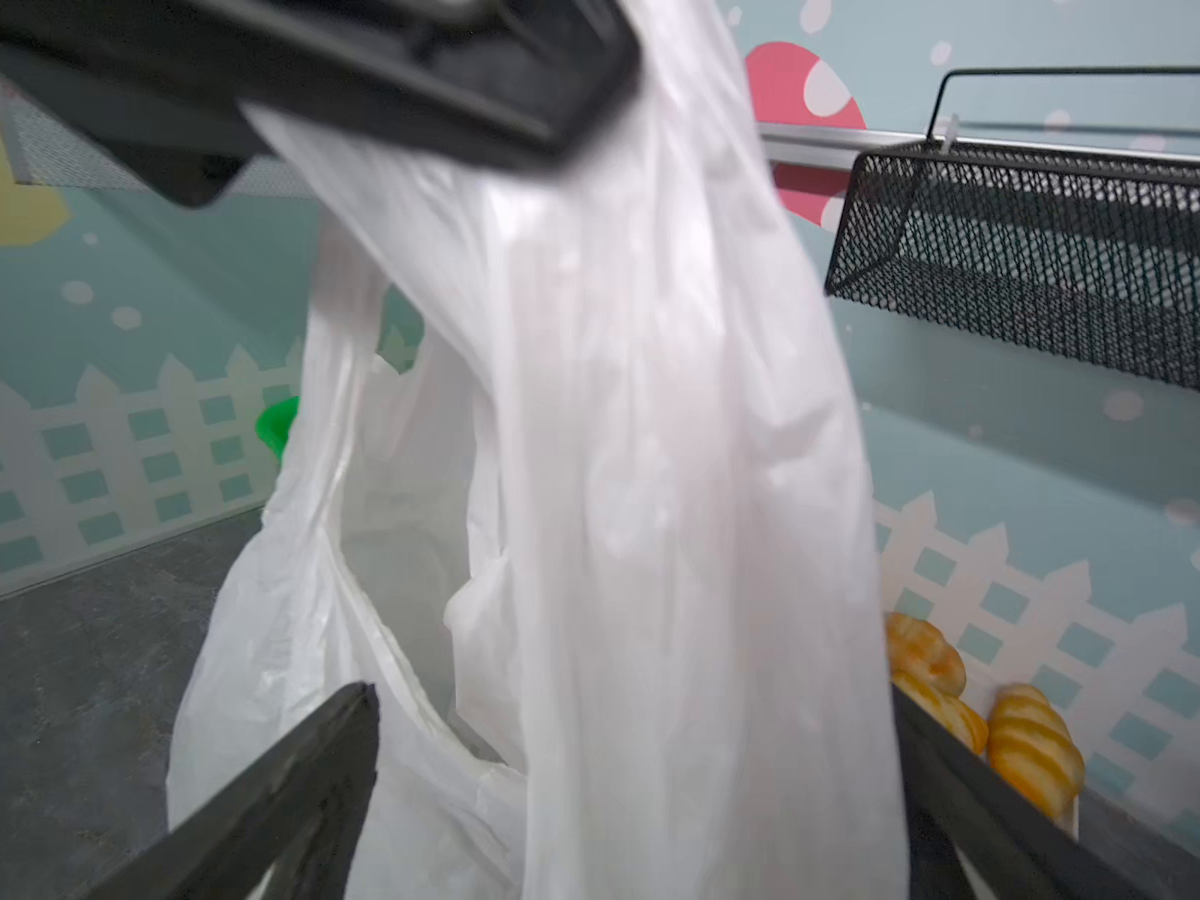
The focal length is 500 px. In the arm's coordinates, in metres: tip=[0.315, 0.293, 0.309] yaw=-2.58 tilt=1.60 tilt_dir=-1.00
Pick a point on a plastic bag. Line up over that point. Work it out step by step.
Plastic bag: at (587, 298)
Spot straight below the gripper: (612, 718)
Error right in the picture ≈ -0.013 m
Error up in the picture ≈ -0.012 m, after correcting for the viewing angle (in raw pixels, the point is above the landing spot)
Picture right, in the arm's axes = (cos(yaw), sin(yaw)) = (cos(-2.58), sin(-2.58)) = (-0.846, -0.533)
Picture up, in the arm's axes = (-sin(yaw), cos(yaw)) = (0.533, -0.846)
Move = error right × picture right + error up × picture up = -0.013 × (-0.846, -0.533) + (-0.012) × (0.533, -0.846) = (0.005, 0.017) m
New position = tip + move = (0.315, 0.293) + (0.005, 0.017) = (0.320, 0.310) m
Length of the move = √(0.005² + 0.017²) = 0.018 m
Lined up already (within 0.02 m)? 0.018 < 0.02, so yes
